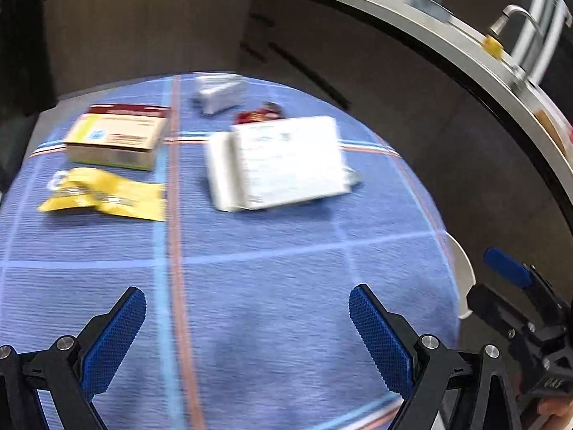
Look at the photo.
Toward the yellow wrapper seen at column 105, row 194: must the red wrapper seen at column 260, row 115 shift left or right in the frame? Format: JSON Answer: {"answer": "left"}
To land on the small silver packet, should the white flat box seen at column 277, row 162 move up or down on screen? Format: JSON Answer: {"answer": "up"}
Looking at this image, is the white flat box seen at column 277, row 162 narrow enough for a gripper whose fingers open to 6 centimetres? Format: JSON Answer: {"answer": false}
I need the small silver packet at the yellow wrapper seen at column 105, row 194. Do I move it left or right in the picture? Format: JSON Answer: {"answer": "left"}
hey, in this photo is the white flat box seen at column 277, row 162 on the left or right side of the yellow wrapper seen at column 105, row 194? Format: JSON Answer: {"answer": "right"}
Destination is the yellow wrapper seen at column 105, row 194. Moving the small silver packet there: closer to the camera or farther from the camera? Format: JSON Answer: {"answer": "closer"}
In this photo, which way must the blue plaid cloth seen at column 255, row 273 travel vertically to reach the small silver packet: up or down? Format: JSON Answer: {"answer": "up"}
